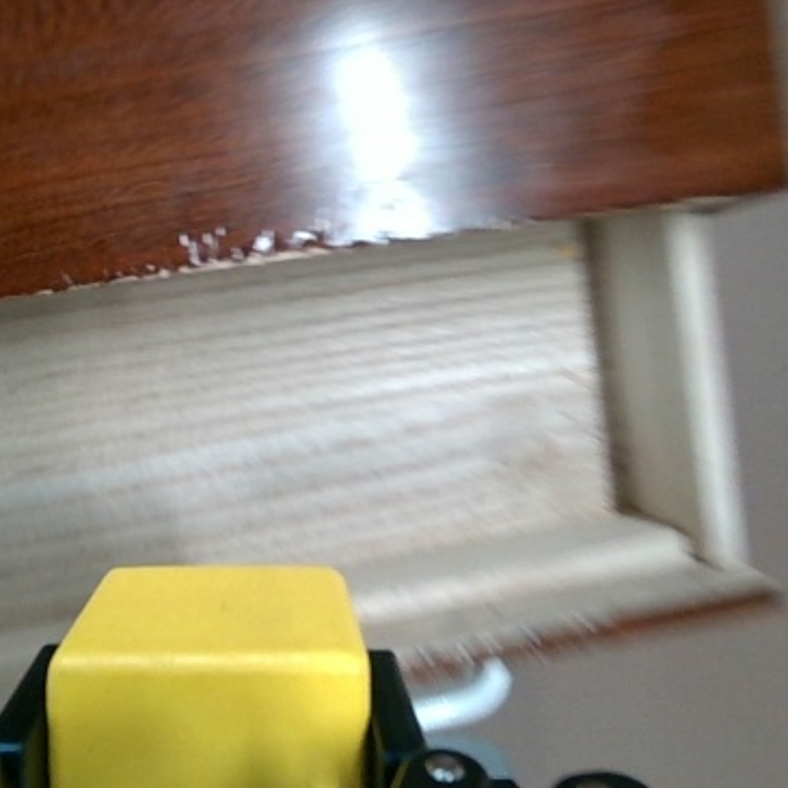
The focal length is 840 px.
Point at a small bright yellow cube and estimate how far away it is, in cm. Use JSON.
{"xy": [210, 687], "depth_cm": 12.9}
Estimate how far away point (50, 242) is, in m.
0.220
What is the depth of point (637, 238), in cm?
29.8
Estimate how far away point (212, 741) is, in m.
0.129
